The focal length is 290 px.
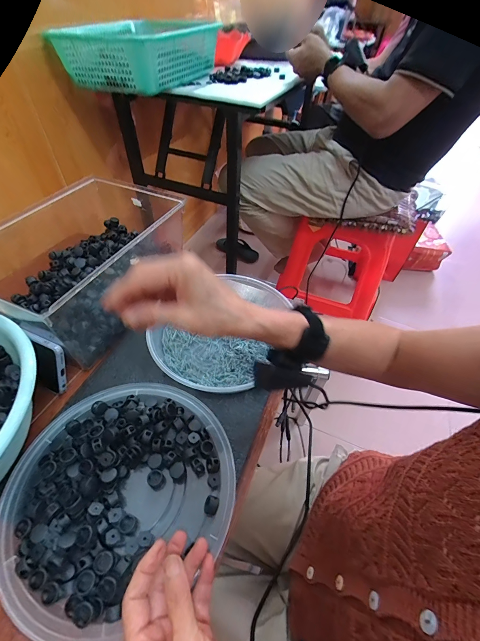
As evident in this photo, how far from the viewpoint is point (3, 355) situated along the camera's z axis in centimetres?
38.5

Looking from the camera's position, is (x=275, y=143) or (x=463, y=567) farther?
(x=275, y=143)

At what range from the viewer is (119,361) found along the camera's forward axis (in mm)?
435

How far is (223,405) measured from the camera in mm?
394

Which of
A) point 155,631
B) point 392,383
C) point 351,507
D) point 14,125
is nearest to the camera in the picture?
point 155,631

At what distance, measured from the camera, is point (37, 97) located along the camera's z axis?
0.689 m

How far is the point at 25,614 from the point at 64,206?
84.5cm

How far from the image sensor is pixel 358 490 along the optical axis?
0.358 m

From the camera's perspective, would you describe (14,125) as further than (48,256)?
Yes

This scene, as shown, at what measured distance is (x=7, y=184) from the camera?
2.358ft

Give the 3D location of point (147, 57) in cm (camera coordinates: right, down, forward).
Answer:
(-19.4, -55.3, 61.0)

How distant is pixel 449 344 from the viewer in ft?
0.967

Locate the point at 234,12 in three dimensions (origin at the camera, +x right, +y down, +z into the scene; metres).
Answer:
(-0.020, -1.109, 1.043)

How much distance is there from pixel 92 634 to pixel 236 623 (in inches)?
7.57

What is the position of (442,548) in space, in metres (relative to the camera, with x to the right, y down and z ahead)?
(0.130, 0.146, 0.185)

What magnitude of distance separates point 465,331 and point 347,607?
278 mm

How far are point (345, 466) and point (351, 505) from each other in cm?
10.4

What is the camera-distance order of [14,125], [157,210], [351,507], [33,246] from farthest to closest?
[157,210] → [33,246] → [14,125] → [351,507]

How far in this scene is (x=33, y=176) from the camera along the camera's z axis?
0.751 m

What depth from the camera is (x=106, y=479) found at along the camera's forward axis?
307 mm

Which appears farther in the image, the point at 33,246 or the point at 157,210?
the point at 157,210

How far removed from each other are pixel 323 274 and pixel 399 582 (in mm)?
1510

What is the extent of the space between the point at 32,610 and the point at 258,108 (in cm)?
88.6
